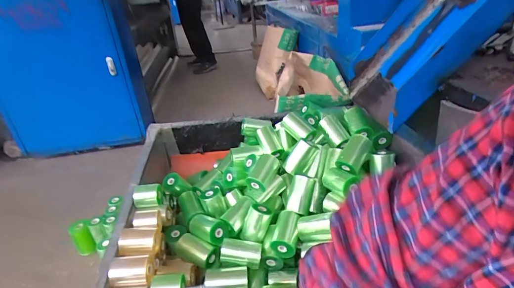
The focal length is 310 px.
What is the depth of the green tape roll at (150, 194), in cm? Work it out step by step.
Opposite edges: (132, 195), (163, 196)
Physical size ≈ 9.3 cm
Apparent size = √((163 - 132)² + (196 - 195)²) = 31 px
Distance = focal length · physical size / apparent size = 310 · 9.3 / 31 = 93.0 cm
